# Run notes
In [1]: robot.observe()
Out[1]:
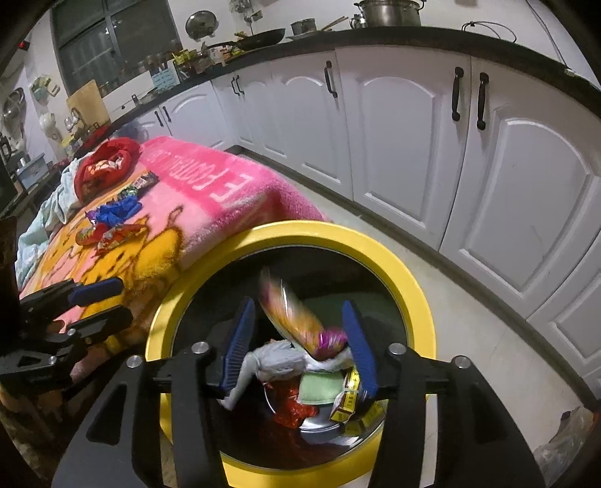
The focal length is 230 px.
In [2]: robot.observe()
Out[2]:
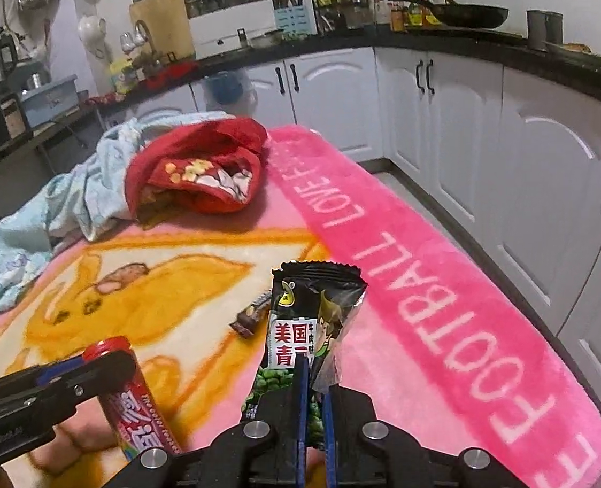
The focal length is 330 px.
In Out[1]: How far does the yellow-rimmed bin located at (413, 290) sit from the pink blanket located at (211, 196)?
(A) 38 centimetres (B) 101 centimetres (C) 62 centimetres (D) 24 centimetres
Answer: (D) 24 centimetres
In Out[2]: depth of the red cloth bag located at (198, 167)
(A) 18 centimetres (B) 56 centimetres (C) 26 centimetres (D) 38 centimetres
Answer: (D) 38 centimetres
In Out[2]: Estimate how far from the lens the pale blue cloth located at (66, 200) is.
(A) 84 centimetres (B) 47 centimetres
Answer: (B) 47 centimetres
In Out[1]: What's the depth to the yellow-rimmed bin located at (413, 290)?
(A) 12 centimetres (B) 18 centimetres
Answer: (B) 18 centimetres
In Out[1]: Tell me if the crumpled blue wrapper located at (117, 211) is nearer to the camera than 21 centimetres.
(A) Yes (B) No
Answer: (B) No
